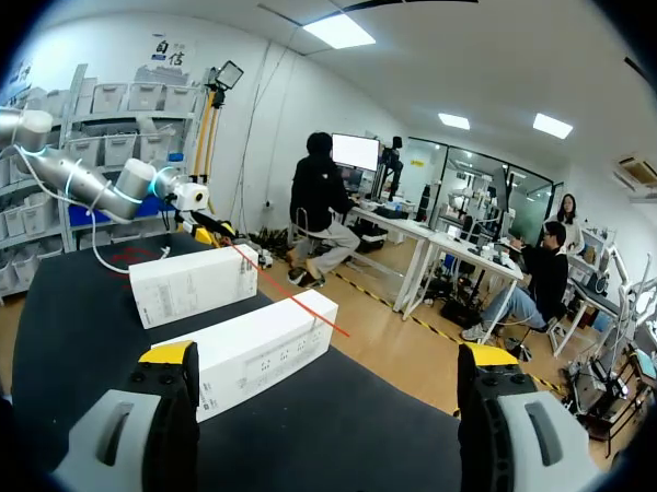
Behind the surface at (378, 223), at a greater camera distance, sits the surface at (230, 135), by 37 cm.
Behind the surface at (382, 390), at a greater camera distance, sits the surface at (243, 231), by 255 cm.
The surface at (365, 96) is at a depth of 372 cm.
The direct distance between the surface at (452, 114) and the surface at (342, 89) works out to 211 cm.
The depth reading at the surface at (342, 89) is 325 cm.
